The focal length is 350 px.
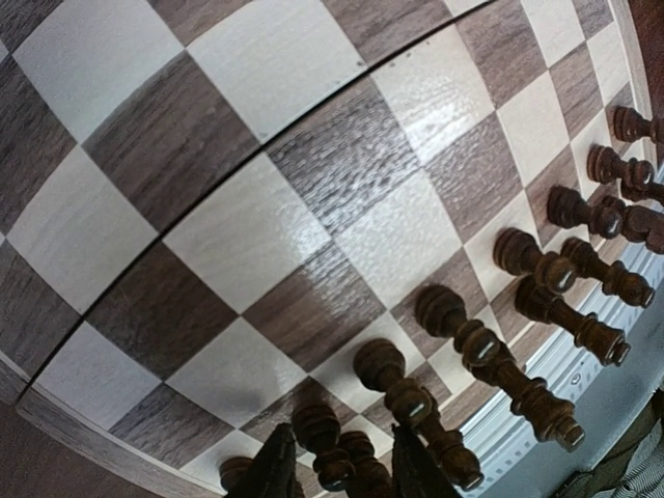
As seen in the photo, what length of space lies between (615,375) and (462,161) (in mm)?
347

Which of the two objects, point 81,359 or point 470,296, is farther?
point 470,296

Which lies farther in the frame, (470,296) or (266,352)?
(470,296)

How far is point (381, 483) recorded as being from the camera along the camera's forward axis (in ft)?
0.330

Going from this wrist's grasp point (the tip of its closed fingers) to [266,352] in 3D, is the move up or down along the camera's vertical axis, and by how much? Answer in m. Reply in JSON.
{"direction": "up", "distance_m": 0.027}

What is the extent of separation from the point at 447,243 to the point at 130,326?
9.1cm

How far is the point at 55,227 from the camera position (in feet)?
0.201

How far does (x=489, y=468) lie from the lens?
0.756ft

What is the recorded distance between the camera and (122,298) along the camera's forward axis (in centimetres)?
7.3

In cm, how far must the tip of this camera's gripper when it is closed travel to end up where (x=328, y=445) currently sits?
0.9

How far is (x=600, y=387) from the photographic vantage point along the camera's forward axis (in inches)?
10.48

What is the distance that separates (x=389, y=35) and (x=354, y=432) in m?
0.126

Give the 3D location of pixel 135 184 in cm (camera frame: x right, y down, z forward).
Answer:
(-4.5, -1.6, 6.6)

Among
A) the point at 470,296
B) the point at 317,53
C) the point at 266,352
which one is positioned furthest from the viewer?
the point at 470,296

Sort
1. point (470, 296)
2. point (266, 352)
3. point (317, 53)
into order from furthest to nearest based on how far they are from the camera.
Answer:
point (470, 296) > point (266, 352) > point (317, 53)

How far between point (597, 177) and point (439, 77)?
85 millimetres

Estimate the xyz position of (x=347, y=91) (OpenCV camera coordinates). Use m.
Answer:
(0.001, -0.039, 0.074)

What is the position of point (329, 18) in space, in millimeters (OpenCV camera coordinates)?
(-3, -55, 66)

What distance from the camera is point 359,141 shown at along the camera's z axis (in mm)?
80

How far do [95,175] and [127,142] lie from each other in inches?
0.40

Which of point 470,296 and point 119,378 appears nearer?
point 119,378

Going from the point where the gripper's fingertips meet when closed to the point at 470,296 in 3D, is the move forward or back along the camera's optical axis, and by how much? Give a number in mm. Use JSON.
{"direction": "forward", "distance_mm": 20}

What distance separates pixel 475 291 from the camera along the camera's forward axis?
11.3 centimetres

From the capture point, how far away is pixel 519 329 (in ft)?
0.434

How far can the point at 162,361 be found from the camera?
0.082 metres

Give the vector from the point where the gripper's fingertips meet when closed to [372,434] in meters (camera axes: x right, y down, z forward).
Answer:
(0.011, 0.015, 0.031)

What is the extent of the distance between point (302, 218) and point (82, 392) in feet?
0.266
